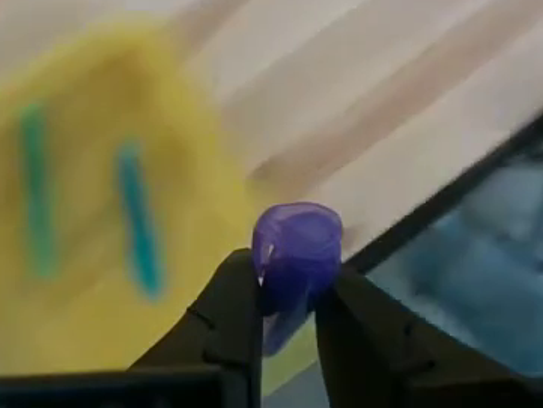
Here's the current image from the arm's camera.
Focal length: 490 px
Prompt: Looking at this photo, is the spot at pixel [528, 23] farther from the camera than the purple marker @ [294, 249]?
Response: yes

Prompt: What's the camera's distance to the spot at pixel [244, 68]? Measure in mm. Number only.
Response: 241

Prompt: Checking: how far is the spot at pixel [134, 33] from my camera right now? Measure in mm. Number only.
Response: 213

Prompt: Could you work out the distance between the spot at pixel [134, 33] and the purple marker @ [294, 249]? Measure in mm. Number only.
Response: 162

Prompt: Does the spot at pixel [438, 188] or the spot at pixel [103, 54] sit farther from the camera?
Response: spot at pixel [438, 188]

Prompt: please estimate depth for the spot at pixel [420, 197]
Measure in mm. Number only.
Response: 332

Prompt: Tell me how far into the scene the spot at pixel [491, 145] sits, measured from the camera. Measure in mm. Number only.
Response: 339

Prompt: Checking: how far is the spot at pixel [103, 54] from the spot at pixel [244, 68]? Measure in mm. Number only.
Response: 68

